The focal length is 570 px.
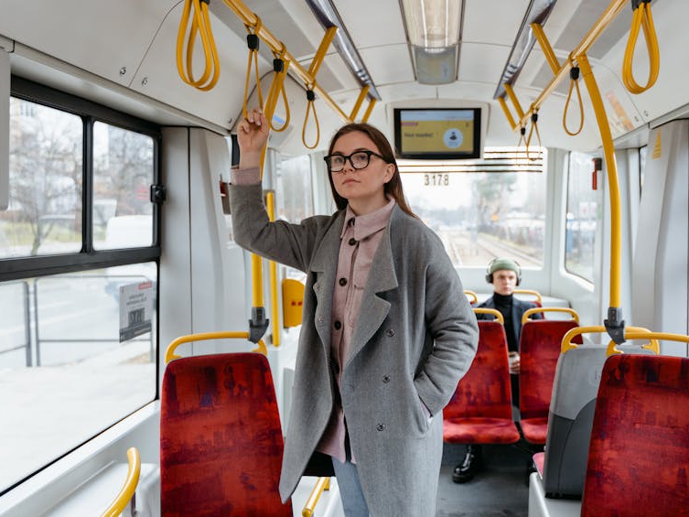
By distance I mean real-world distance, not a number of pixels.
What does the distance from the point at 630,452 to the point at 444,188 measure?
5.49 metres

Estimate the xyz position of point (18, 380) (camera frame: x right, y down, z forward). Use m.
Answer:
(-1.27, 0.47, 2.25)

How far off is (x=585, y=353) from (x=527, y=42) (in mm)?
1836

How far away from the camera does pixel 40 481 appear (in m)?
2.17

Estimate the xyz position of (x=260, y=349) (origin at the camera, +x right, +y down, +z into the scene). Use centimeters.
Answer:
(-33, 35, 223)

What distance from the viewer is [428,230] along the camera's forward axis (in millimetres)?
1584

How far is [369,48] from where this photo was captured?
3.47 metres

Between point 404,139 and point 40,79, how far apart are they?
10.5 feet

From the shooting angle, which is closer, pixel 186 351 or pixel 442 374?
pixel 442 374

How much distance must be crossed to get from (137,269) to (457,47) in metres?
2.30

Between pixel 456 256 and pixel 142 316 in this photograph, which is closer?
pixel 142 316

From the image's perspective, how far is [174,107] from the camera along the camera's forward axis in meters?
2.76

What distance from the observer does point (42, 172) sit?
7.57 feet

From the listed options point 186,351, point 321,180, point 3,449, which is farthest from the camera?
point 321,180

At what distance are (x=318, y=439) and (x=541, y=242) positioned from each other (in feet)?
20.3

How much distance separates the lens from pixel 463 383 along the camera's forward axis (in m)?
3.57

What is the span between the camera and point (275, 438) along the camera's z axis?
6.93 feet

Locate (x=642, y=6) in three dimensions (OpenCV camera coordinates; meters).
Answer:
(0.96, -0.81, 1.82)

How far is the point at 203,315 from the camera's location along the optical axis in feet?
10.9

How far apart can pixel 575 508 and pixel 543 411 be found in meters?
1.30

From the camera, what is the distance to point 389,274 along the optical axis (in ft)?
4.72

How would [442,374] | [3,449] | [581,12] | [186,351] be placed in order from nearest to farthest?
1. [442,374]
2. [3,449]
3. [581,12]
4. [186,351]

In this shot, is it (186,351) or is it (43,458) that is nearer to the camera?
(43,458)
